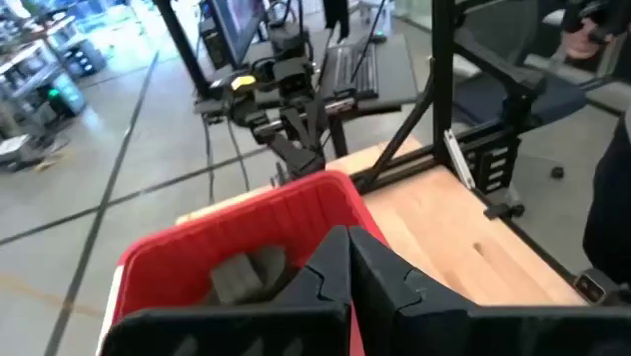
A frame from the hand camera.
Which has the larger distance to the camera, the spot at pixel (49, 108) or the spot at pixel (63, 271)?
spot at pixel (49, 108)
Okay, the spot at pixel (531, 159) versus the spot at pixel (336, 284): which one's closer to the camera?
spot at pixel (336, 284)
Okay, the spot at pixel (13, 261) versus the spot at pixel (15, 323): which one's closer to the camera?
spot at pixel (15, 323)
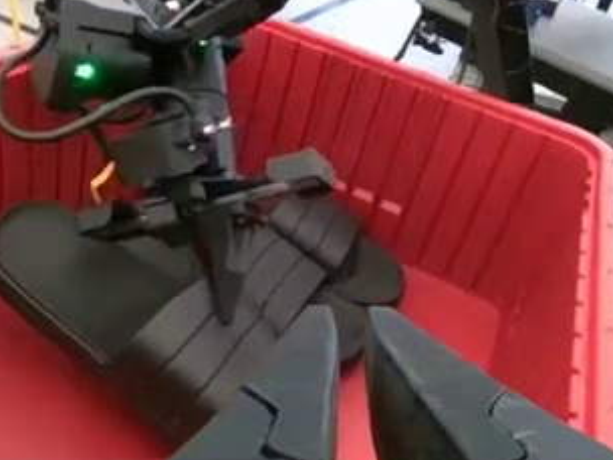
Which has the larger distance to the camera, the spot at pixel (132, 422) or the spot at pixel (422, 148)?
spot at pixel (422, 148)
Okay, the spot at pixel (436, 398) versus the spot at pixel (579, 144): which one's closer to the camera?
spot at pixel (436, 398)
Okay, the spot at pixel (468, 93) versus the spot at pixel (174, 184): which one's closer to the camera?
spot at pixel (174, 184)
